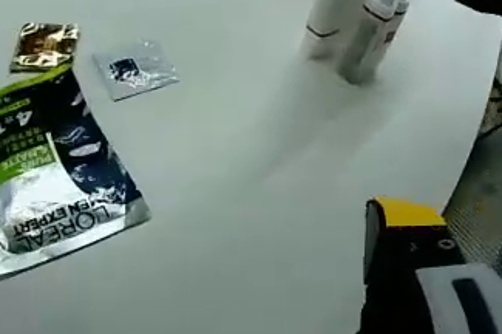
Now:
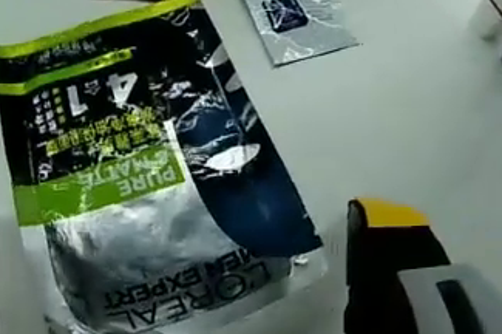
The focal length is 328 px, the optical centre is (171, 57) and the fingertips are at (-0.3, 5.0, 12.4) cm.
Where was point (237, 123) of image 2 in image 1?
[88, 132]
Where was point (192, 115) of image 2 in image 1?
[62, 129]
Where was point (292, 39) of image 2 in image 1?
[127, 84]
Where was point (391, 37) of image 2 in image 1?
[211, 72]
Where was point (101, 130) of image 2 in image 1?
[12, 139]
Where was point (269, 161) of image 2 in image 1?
[106, 151]
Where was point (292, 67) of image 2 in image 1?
[126, 100]
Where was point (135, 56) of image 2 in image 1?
[31, 102]
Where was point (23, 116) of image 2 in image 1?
out of view
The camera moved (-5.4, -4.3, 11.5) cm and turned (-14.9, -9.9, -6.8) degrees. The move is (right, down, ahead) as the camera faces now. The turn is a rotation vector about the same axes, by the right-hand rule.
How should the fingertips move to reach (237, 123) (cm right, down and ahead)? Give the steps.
Match in image 1: (88, 132)
Lens distortion: too large to triangulate
Depth by eye ≈ 14.5 cm
Right of the camera = (x − centre x) × depth / focal length = (237 − 171) × 14.5 / 328 = 2.9 cm
Down from the camera = (y − centre y) × depth / focal length = (123 − 57) × 14.5 / 328 = 2.9 cm
From the fingertips = (right, down, depth) − fingertips = (2.9, 2.9, 14.5) − (-0.3, 5.0, 12.4) = (3.2, -2.1, 2.1) cm
Between the fingers? no
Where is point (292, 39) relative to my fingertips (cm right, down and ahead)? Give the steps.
Match in image 1: (127, 84)
Lens distortion: small
With the camera's turn undone = (127, 84) rotated by (14.9, 9.9, 6.8) degrees = (186, -4)
Parallax in x = 186 − 292 = -106 px
Pixels from centre = 186 − 171 = 15 px
Depth = (focal length × move right − pixels from centre × move ahead) / parallax = (328 × (-5.4) − 15 × 11.5) / (-106) = (-1771.2 − 172.5) / (-106) = -1943.7 / (-106) = 18.3 cm
Right of the camera ≈ 7.1 cm
Down from the camera ≈ -1.1 cm
From the fingertips = (right, down, depth) − fingertips = (7.1, -1.1, 18.3) − (-0.3, 5.0, 12.4) = (7.4, -6.1, 5.9) cm
Between the fingers? no
